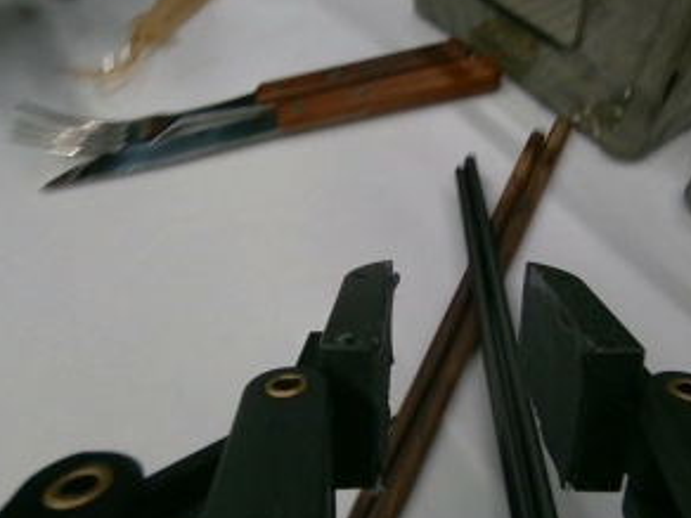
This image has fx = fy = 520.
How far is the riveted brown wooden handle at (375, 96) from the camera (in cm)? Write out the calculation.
Real size ≈ 9.7 cm
Opposite edges: (276, 119), (498, 69)
Apparent size = sqrt((498 - 276)^2 + (119 - 69)^2) = 228 px
Distance from the camera = focal length * real size / apparent size = 520 * 9.7 / 228 = 22.1 cm
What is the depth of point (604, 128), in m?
0.193
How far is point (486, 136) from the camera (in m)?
0.212
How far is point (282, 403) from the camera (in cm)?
6.5
